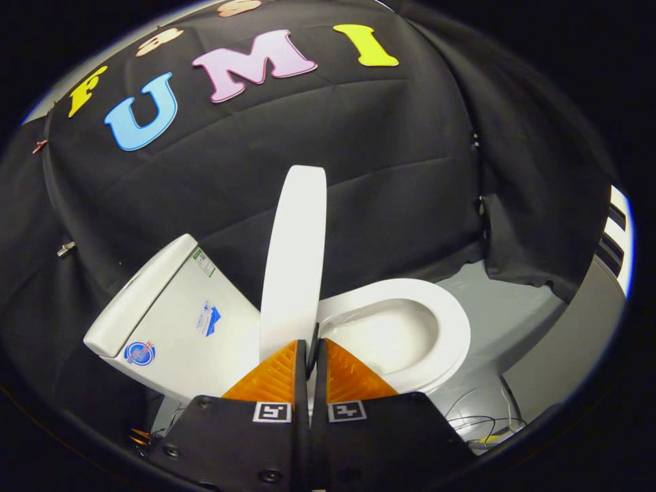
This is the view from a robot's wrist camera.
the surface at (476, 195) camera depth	36.1 inches.
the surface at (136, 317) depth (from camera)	8.0 inches.
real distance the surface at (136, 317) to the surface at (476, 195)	52.5 inches.
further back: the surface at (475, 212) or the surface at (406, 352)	The surface at (475, 212).
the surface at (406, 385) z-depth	12.0 inches.
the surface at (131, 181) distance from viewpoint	20.7 inches.
